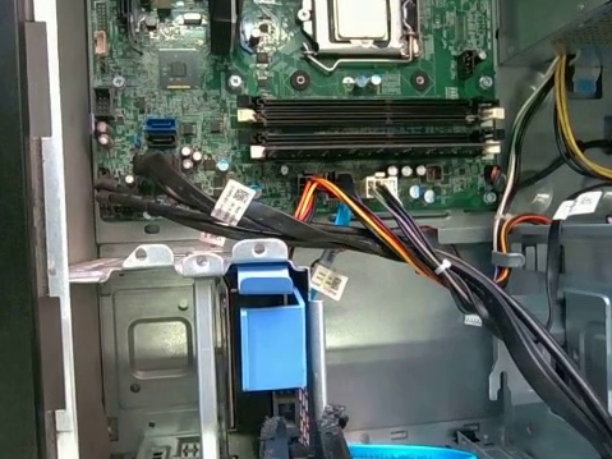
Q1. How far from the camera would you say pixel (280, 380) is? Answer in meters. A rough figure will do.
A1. 0.16 m

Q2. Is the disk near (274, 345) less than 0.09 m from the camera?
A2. no

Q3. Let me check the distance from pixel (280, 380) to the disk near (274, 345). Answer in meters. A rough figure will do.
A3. 0.01 m

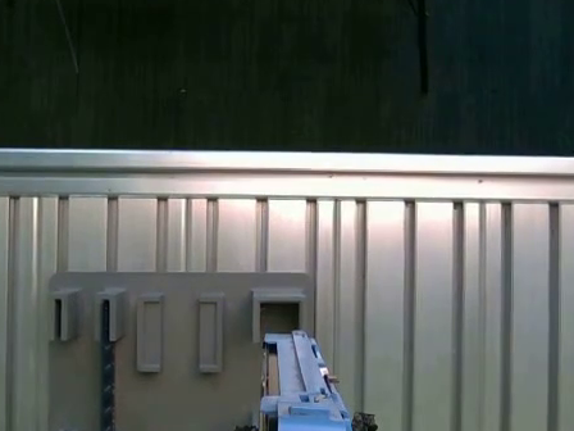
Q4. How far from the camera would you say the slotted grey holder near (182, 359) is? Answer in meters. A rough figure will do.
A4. 0.39 m

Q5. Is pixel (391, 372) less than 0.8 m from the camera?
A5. yes

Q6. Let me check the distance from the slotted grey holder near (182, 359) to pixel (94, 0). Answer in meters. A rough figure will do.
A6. 1.13 m

